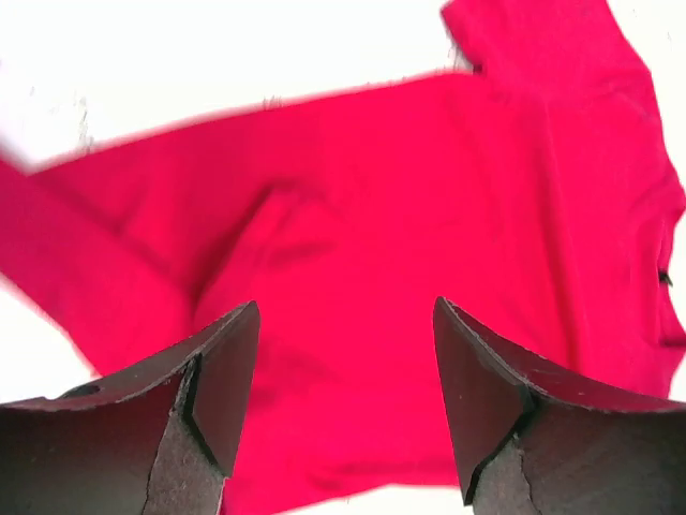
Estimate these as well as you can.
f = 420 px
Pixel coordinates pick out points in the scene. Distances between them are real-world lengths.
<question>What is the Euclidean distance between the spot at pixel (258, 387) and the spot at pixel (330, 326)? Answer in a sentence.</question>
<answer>In the real scene, the spot at pixel (258, 387) and the spot at pixel (330, 326) are separated by 6.0 centimeters, point to point.</answer>
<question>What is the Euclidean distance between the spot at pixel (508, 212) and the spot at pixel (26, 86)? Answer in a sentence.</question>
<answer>In the real scene, the spot at pixel (508, 212) and the spot at pixel (26, 86) are separated by 31.8 centimeters, point to point.</answer>
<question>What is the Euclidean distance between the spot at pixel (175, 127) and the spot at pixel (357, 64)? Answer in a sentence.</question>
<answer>In the real scene, the spot at pixel (175, 127) and the spot at pixel (357, 64) are separated by 12.3 centimeters, point to point.</answer>
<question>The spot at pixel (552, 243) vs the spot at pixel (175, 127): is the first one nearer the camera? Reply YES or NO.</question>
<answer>NO</answer>
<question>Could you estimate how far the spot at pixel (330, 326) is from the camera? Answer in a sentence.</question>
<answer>The photo places the spot at pixel (330, 326) at a depth of 28.1 centimeters.</answer>
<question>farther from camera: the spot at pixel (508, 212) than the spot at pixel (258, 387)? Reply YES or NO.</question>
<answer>YES</answer>
